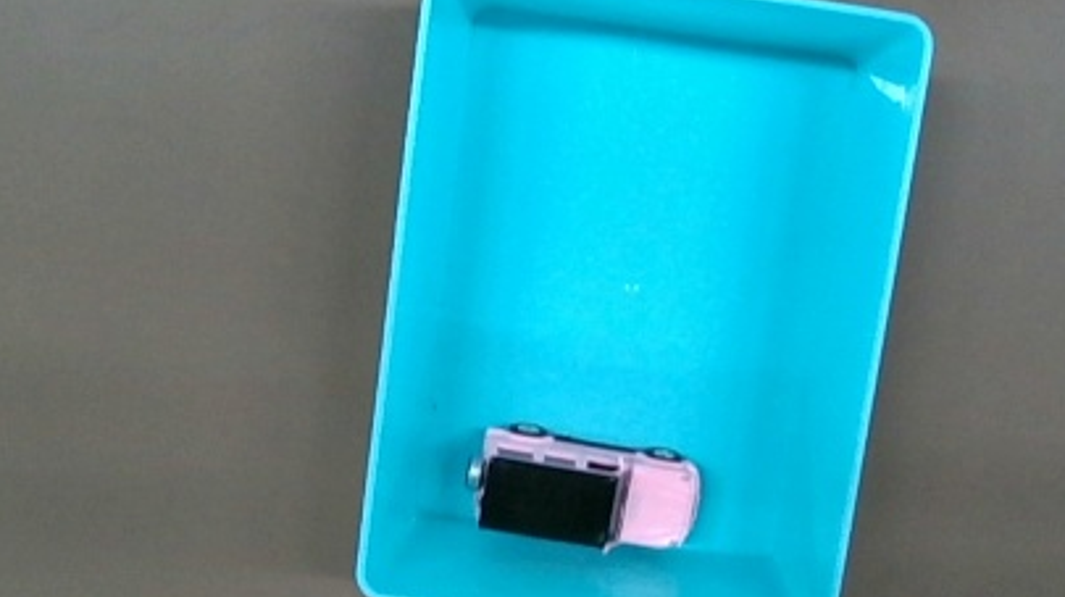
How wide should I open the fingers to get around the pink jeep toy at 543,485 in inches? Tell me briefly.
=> Probably around 2.2 inches.
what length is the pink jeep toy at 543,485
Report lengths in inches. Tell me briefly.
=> Maybe 4.9 inches.
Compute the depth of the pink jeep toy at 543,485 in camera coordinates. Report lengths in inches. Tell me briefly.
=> Approximately 21.6 inches.
